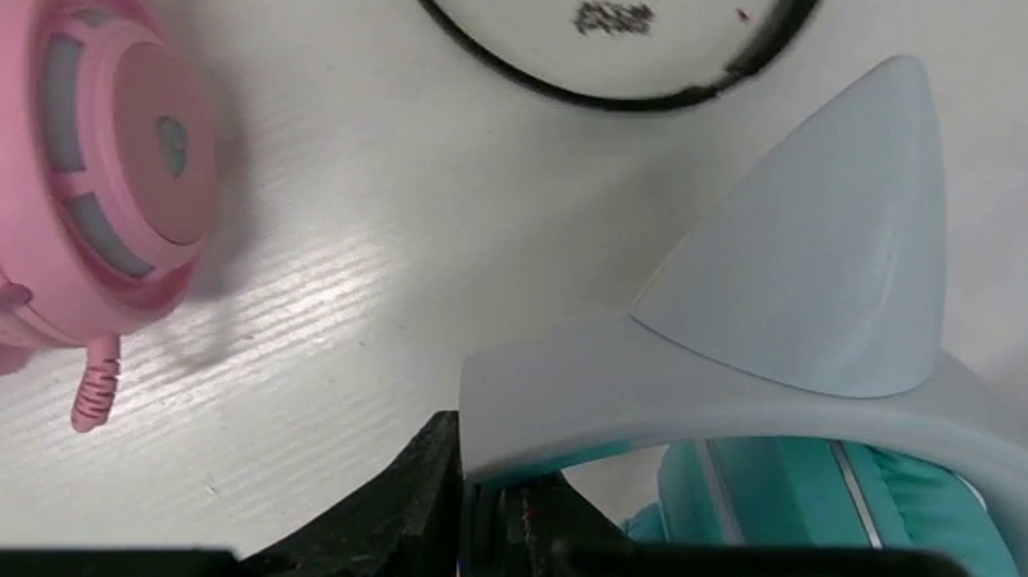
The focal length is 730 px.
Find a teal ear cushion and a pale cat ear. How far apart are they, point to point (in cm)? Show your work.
Teal ear cushion: pixel (783, 481), depth ≈ 11.9 cm
Pale cat ear: pixel (807, 283), depth ≈ 10.0 cm
Difference in the image plane ≈ 3.1 cm
Depth difference = 11.9 - 10.0 = 1.9 cm
Distance = √(difference in the image plane² + depth difference²) = √(3.1² + 1.9²) = 3.6 cm
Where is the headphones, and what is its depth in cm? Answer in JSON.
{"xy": [73, 176], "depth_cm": 16.4}
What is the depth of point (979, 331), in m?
0.296
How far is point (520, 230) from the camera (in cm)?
26.8
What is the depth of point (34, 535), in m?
0.263
